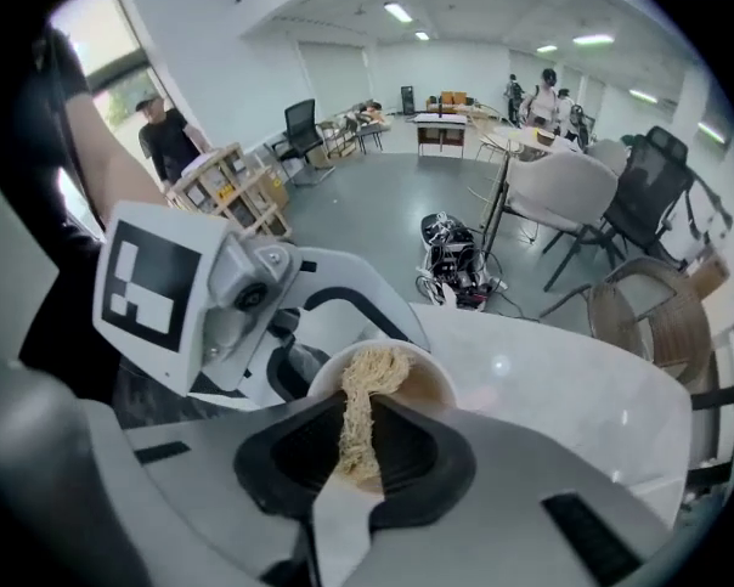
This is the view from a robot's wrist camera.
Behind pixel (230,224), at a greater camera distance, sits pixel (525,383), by 68mm.
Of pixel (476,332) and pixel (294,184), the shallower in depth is pixel (476,332).
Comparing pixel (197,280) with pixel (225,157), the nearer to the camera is pixel (197,280).
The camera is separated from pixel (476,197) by 1363mm.
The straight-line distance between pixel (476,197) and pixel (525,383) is 1724mm.
